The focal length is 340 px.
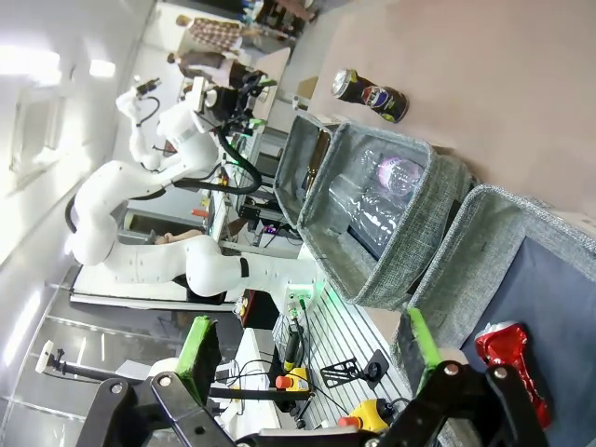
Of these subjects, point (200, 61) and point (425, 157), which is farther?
point (200, 61)

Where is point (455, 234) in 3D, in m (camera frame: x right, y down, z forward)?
(0.157, 0.004, 0.313)

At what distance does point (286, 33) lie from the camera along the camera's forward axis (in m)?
4.153

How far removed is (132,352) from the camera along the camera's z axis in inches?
132.15

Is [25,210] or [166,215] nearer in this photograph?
[25,210]

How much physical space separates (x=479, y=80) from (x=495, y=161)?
13.3cm

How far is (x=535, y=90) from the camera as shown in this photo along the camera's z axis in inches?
12.37

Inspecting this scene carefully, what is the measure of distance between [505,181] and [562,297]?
0.526ft

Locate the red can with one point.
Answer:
[511,358]

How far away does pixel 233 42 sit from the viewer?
4.149 m

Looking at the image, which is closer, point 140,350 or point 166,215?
point 140,350

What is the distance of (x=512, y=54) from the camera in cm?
34.5

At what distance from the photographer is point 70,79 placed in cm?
271.6

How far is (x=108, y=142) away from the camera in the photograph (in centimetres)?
439.2

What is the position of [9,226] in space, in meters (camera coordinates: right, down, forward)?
(-2.584, -0.030, 2.234)

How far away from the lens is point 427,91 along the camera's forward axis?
0.509 m

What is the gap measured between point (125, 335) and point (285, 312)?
3.351m

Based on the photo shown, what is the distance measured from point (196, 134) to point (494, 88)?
2.170 ft
